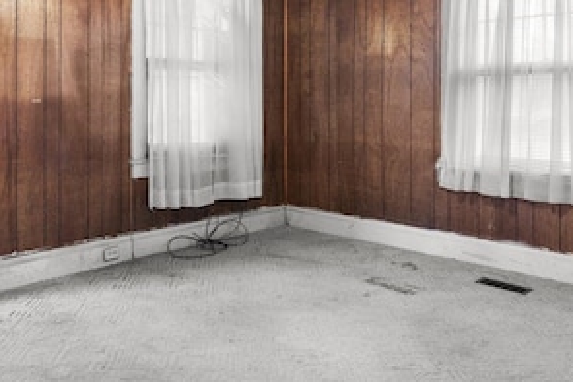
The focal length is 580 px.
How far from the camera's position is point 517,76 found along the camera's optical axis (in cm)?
379

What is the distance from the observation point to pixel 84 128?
12.0ft

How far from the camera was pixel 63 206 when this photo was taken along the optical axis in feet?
11.9

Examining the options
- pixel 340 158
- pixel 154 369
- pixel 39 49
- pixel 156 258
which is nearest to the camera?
pixel 154 369

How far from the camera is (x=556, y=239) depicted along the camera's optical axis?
153 inches

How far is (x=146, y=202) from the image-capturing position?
4117 millimetres

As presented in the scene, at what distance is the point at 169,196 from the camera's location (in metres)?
4.12

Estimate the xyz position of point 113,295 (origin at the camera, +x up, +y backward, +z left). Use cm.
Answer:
(-58, -331, 99)

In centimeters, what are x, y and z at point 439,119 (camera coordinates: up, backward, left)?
(53, -422, -108)

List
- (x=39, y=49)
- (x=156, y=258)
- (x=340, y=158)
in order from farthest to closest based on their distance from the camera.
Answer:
(x=340, y=158) > (x=156, y=258) > (x=39, y=49)

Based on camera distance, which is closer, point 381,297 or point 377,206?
point 381,297

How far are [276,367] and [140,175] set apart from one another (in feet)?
6.52

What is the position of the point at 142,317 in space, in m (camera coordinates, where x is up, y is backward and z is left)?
(-0.63, -3.01, 0.74)

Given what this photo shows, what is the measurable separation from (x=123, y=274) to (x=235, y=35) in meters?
2.02

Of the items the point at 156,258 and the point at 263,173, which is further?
the point at 263,173

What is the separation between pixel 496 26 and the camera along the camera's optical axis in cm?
382

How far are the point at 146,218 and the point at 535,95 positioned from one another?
106 inches

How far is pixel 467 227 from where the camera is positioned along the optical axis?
4226mm

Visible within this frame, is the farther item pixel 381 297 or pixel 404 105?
pixel 404 105

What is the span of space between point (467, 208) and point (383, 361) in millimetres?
1893

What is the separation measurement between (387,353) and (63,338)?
147 cm

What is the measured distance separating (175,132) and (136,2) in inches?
37.8

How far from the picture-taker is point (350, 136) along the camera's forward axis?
4732 mm
